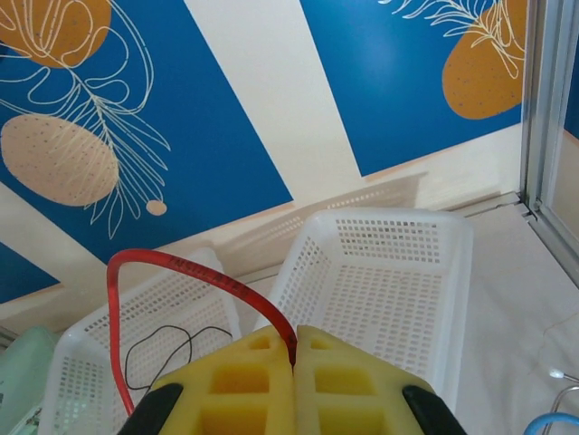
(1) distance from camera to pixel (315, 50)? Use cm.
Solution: Roughly 45.4cm.
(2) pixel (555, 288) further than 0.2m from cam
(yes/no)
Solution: Yes.
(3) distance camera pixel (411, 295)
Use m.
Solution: Roughly 0.554m.
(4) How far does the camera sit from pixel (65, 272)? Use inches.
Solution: Roughly 28.9in.
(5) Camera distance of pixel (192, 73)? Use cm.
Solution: Roughly 46.7cm.
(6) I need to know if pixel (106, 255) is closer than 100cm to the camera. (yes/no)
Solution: Yes.
